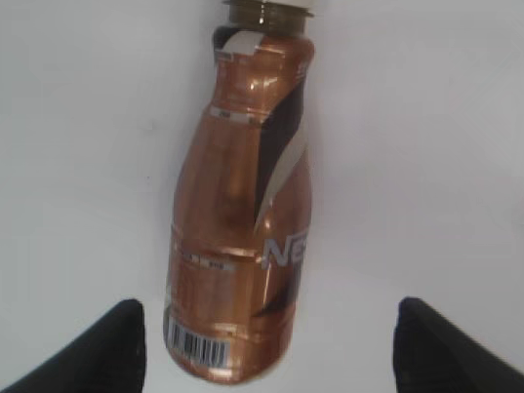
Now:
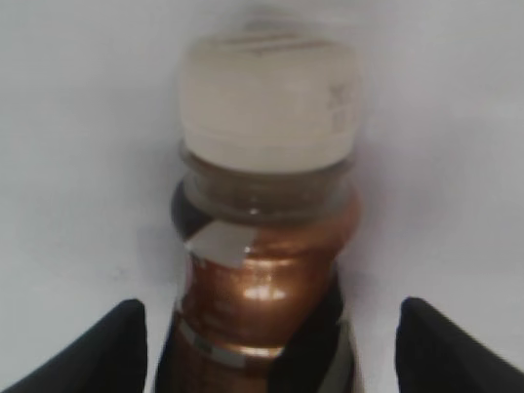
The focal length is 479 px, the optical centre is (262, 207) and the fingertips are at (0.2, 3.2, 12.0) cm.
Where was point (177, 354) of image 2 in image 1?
[206, 129]
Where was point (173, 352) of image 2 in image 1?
[202, 131]
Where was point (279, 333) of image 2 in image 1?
[268, 103]
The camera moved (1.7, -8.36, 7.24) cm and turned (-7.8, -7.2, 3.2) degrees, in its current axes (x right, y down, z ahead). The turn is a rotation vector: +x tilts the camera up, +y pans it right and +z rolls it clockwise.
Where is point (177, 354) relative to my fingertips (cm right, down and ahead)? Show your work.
Same point in image 1: (206, 129)
Lens distortion: small
Corrected for the turn = (206, 129) rotated by (7.8, 7.2, -3.2) degrees = (259, 63)
Shift in y = 63 - 354 = -291 px
Pixels from centre = 63 - 207 = -144 px
Depth = (focal length * move down - pixels from centre * move ahead) / shift = (479 * (-8.36) - (-144) * 7.24) / (-291) = (-4004.44 - (-1042.56)) / (-291) = -2961.88 / (-291) = 10.2 cm
Right of the camera = (x - centre x) * depth / focal length = (177 - 262) * 10.2 / 479 = -1.8 cm
Down from the camera = (y - centre y) * depth / focal length = (354 - 207) * 10.2 / 479 = 3.1 cm
Offset = (right, down, depth) - fingertips = (-1.8, 3.1, 10.2) - (0.2, 3.2, 12.0) = (-2.0, -0.1, -1.8) cm
Between the fingers? maybe
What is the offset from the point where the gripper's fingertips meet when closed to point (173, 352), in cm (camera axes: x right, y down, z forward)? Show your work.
Same point in image 1: (202, 131)
Lens distortion: small
Corrected for the turn = (202, 131) rotated by (7.8, 7.2, -3.2) degrees = (256, 65)
Shift in y = 65 - 352 = -287 px
Pixels from centre = 65 - 207 = -142 px
Depth = (focal length * move down - pixels from centre * move ahead) / shift = (479 * (-8.36) - (-142) * 7.24) / (-287) = (-4004.44 - (-1028.08)) / (-287) = -2976.36 / (-287) = 10.4 cm
Right of the camera = (x - centre x) * depth / focal length = (173 - 262) * 10.4 / 479 = -1.9 cm
Down from the camera = (y - centre y) * depth / focal length = (352 - 207) * 10.4 / 479 = 3.1 cm
Offset = (right, down, depth) - fingertips = (-1.9, 3.1, 10.4) - (0.2, 3.2, 12.0) = (-2.1, -0.1, -1.6) cm
Between the fingers? maybe
